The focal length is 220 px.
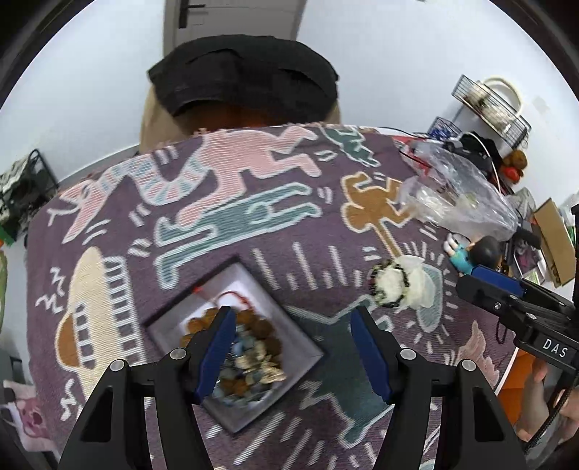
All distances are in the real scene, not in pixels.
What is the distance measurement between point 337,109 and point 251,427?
673mm

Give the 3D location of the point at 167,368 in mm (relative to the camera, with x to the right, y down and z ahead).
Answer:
(-44, 47, 61)

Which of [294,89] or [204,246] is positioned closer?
[204,246]

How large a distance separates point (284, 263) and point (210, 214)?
0.112 metres

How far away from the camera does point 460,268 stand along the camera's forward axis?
0.968 feet

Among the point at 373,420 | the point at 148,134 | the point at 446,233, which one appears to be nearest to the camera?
the point at 373,420

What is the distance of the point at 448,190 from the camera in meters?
0.335

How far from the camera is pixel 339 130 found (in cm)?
42.1

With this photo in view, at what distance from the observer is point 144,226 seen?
0.243 m

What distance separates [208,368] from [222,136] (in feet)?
1.085

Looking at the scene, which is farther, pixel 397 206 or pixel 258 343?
pixel 397 206

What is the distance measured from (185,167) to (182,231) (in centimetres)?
11.2

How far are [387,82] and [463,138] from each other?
1.711 ft

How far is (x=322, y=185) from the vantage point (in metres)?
0.338

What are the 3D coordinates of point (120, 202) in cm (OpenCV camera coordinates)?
(-24.4, -5.2, 25.4)

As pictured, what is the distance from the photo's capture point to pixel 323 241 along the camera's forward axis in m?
0.281

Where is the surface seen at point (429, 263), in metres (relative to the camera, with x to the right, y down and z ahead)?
(0.219, 0.041, 0.298)

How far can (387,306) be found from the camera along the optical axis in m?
0.246

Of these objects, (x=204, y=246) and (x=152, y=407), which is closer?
(x=152, y=407)

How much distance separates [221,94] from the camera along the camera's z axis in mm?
397

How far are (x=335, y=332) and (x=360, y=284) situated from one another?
6.9 cm

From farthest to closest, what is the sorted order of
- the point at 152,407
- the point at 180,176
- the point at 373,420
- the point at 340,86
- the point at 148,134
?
1. the point at 340,86
2. the point at 148,134
3. the point at 180,176
4. the point at 373,420
5. the point at 152,407

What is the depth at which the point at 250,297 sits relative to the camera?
0.724 ft
